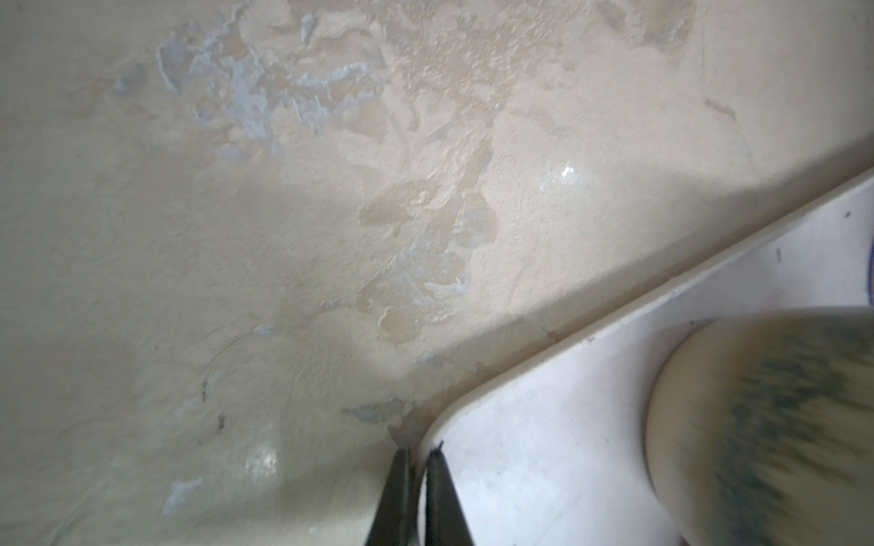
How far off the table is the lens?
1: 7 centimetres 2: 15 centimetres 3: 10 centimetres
3
